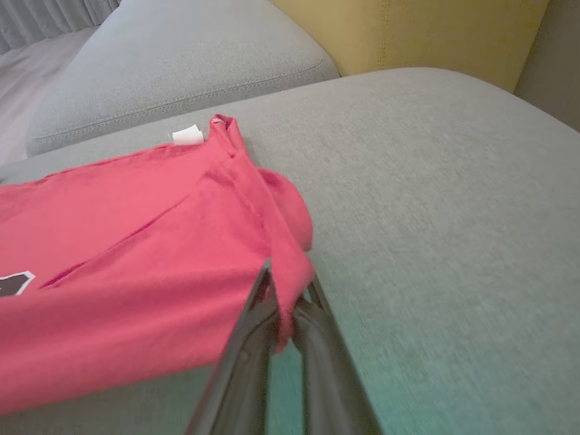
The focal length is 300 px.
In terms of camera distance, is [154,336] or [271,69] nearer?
[154,336]

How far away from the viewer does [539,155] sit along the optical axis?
231 millimetres

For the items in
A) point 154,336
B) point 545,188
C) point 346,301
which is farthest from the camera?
point 545,188

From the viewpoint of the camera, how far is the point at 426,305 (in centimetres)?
14.8

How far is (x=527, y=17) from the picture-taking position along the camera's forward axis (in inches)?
18.62

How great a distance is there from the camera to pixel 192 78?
0.495 meters

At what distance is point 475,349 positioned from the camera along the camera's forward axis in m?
0.133

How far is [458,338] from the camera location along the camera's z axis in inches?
5.38

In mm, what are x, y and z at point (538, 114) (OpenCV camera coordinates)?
(237, -98, 289)

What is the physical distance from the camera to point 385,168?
0.226 meters

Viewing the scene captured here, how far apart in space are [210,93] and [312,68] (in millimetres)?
175

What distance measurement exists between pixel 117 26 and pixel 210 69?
50.6cm

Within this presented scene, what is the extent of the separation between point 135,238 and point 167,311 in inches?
2.30

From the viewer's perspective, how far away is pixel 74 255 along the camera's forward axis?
177 mm

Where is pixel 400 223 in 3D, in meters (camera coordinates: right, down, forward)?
(0.068, 0.004, 0.186)

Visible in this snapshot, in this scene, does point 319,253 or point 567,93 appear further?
point 567,93

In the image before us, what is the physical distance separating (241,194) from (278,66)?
402 mm
